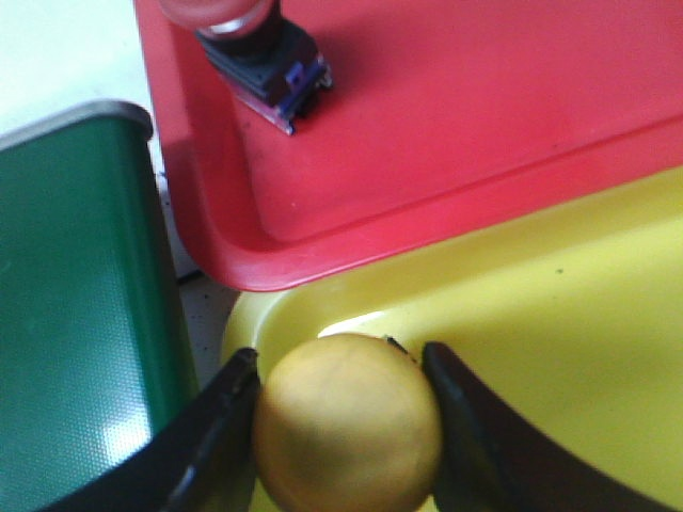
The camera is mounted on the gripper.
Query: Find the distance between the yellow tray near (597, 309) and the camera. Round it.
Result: 7 inches
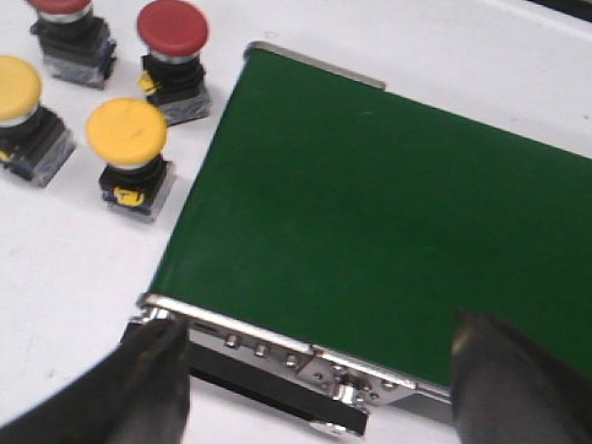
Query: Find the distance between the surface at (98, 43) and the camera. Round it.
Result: 14 inches
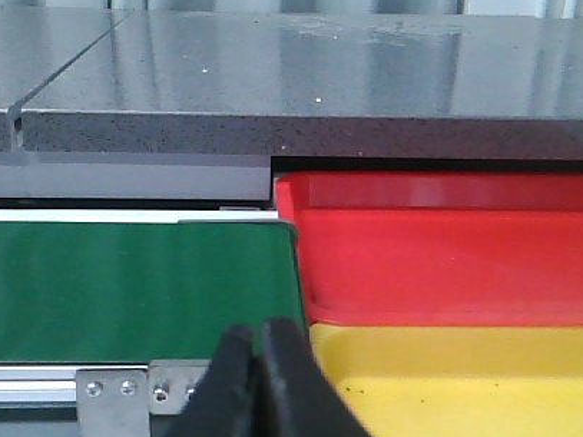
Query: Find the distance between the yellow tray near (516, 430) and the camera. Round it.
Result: 16 inches
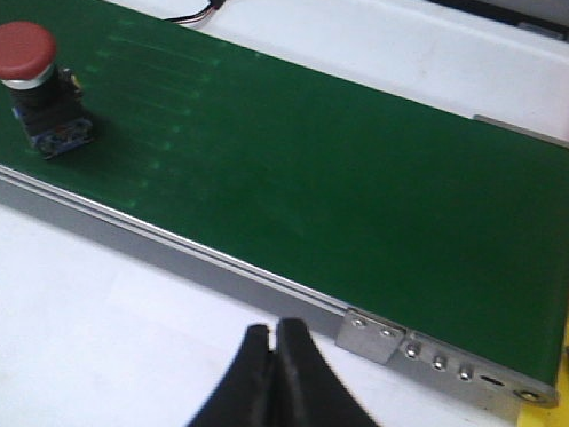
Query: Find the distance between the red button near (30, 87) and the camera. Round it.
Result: 12 inches
